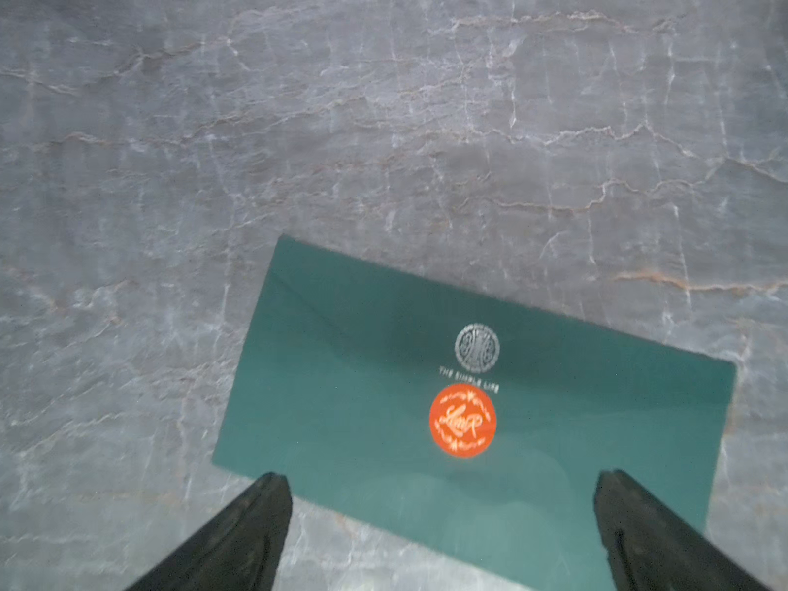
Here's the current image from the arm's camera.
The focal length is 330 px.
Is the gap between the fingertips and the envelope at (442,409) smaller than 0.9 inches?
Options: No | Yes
No
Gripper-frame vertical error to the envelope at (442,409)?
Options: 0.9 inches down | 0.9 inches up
0.9 inches down
